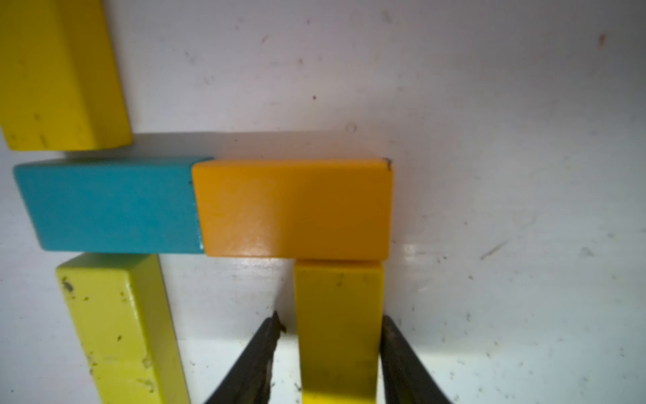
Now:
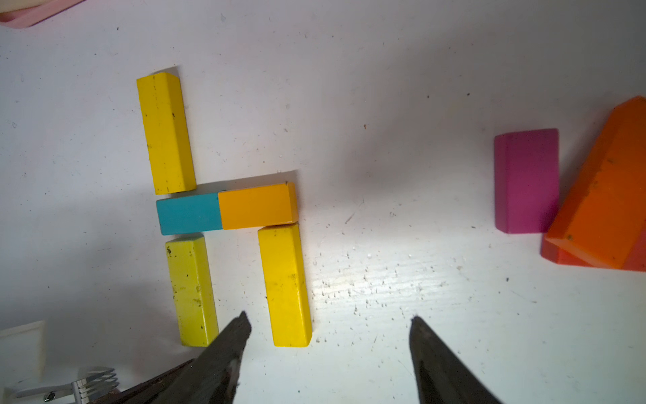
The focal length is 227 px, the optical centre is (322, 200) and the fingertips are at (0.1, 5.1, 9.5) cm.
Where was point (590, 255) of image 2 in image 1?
out of view
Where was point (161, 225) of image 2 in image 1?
[38, 227]
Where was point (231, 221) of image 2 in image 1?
[227, 240]
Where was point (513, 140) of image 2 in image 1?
out of view
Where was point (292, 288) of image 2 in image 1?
[362, 384]
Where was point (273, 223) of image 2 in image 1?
[336, 256]
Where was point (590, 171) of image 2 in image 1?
out of view
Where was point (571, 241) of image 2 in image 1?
out of view
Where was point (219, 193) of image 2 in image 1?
[197, 168]
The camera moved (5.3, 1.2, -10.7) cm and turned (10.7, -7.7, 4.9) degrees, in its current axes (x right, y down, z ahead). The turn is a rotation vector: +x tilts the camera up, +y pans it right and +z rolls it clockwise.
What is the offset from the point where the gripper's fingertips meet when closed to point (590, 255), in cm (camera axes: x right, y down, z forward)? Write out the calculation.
In image 1: out of view, so can't triangulate
Depth ~ 12.4 cm
Right of the camera ~ 14.7 cm
Down from the camera ~ 2.8 cm
From the fingertips = (right, down, depth) - fingertips = (14.7, 2.8, 12.4) - (0.1, 5.1, 9.5) = (14.6, -2.3, 2.9) cm
Would the fingertips close on that exact spot? no
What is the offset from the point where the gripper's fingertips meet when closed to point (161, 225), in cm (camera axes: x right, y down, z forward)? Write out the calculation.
In image 1: (38, 227)
Lens distortion: small
Corrected for the turn = (38, 227) rotated by (-10.7, 7.7, -4.9) degrees = (99, 286)
Parallax in x = 99 - 161 = -62 px
Pixels from centre = 99 - 322 = -223 px
Depth = (focal length * move right - pixels from centre * move ahead) / parallax = (227 * 5.3 - (-223) * (-10.7)) / (-62) = (1203.1 - 2386.1) / (-62) = -1183 / (-62) = 19.1 cm
Right of the camera ~ -13.5 cm
Down from the camera ~ 1.9 cm
From the fingertips = (right, down, depth) - fingertips = (-13.5, 1.9, 19.1) - (0.1, 5.1, 9.5) = (-13.6, -3.2, 9.6) cm
Would the fingertips close on that exact spot? no
